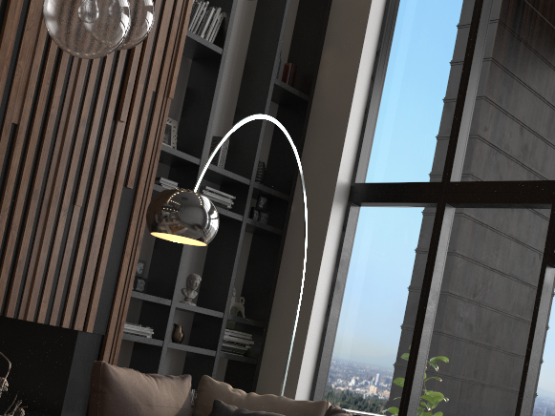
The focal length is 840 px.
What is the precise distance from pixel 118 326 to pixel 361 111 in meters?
2.60

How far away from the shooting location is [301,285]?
5.34 metres

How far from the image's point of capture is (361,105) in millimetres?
6621

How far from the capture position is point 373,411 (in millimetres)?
5940

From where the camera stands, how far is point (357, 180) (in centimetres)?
655

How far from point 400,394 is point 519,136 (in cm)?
195

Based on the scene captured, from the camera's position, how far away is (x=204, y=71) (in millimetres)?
6253

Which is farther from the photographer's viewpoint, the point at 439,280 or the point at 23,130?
the point at 439,280

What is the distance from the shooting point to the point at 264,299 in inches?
259

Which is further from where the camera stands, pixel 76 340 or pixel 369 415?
pixel 369 415

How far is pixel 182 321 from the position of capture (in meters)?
6.33

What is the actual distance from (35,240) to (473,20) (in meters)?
3.44

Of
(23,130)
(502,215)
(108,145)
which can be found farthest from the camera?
(502,215)

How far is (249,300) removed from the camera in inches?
263

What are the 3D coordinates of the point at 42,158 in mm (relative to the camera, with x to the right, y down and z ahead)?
(-1373, -282, 4934)

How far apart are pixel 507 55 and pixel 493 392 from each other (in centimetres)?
235

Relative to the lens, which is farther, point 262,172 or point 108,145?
point 262,172

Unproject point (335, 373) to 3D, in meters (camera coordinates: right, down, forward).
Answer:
(0.44, 1.26, 6.27)

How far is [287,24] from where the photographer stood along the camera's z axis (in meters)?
7.11

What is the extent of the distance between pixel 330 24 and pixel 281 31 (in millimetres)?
547

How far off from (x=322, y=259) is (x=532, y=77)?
1.93 m

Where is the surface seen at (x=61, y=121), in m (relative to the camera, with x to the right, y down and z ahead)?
(-1.28, -0.51, 5.05)

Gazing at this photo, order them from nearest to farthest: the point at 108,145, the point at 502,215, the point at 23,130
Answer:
the point at 23,130
the point at 108,145
the point at 502,215
